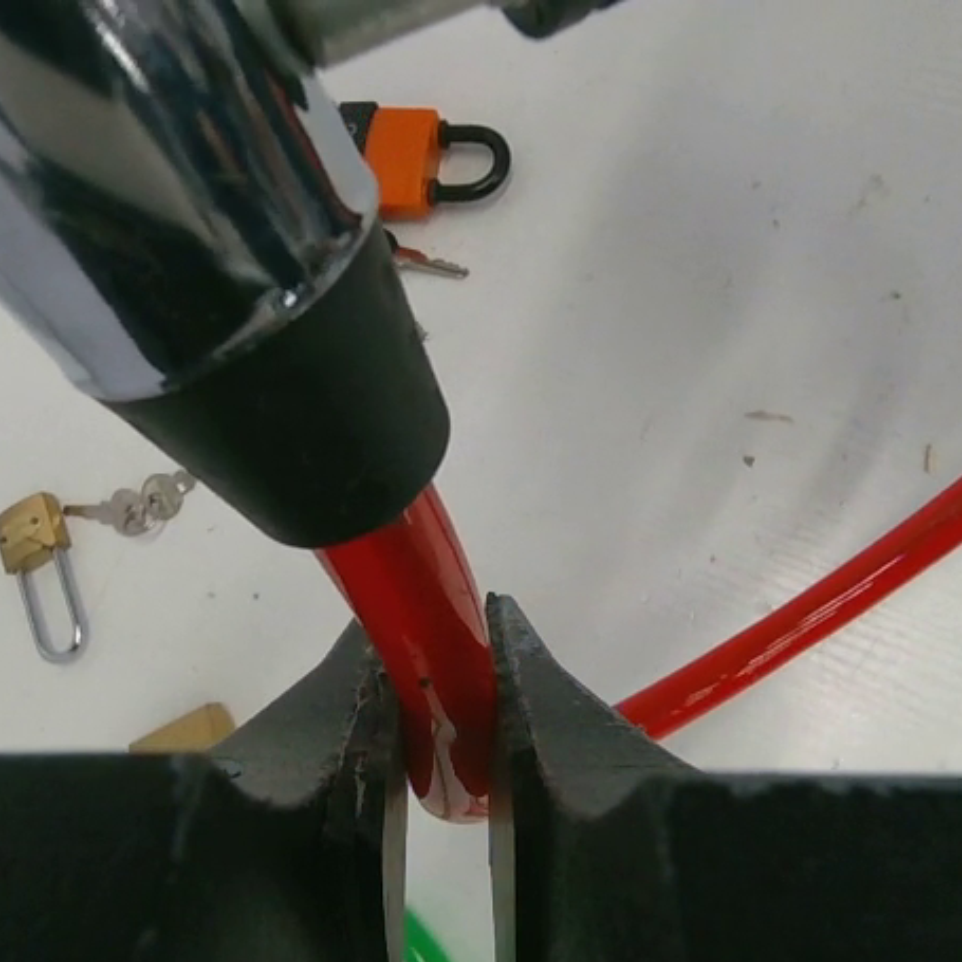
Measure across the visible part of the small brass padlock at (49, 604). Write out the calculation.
Real span ≈ 7.3 cm
Endpoints: (22, 499), (65, 661)
Span in pixels = √((65 - 22)² + (661 - 499)²) = 168 px
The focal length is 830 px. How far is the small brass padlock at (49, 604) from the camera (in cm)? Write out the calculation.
Distance from the camera = focal length × real span / span in pixels = 830 × 7.3 / 168 = 36.1 cm
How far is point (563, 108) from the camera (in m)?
0.323
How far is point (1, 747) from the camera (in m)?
0.353
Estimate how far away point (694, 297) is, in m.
0.295
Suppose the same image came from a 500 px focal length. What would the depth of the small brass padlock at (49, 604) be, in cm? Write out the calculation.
Distance from the camera = focal length × real span / span in pixels = 500 × 7.3 / 168 = 21.7 cm
